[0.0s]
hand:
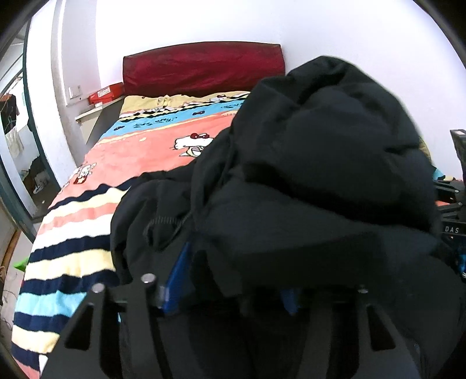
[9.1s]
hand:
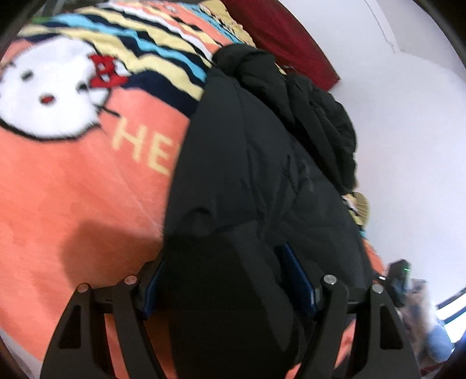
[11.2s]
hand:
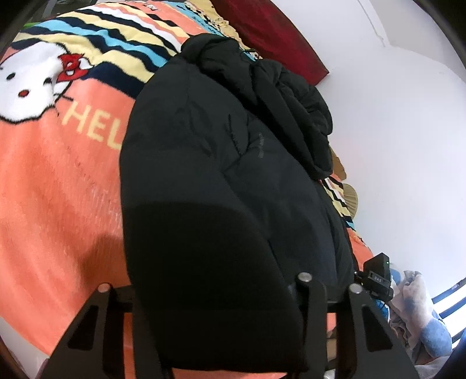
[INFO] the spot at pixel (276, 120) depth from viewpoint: 0.258 meters
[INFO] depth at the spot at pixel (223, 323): 0.044 meters
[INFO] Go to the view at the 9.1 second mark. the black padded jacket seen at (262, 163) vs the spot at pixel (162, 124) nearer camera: the spot at pixel (162, 124)
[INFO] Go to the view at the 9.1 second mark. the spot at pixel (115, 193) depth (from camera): 0.087 meters
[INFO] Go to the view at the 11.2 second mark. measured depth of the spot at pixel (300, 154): 0.278 meters
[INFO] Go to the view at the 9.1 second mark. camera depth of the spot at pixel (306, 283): 0.070 meters
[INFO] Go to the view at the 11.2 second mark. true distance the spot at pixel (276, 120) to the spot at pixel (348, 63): 2.113 meters
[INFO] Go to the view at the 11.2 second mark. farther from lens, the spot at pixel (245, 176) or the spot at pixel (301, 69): the spot at pixel (301, 69)
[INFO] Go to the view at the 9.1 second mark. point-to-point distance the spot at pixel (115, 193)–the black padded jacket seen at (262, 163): 0.111 meters
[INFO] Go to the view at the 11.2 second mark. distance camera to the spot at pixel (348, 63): 1.260 meters
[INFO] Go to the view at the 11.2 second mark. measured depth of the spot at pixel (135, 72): 0.149 meters
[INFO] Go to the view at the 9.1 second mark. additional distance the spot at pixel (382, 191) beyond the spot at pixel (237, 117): 0.713 meters
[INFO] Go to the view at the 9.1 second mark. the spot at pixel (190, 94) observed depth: 0.160 meters
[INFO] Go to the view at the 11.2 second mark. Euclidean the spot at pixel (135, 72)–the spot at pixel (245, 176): 0.177 meters
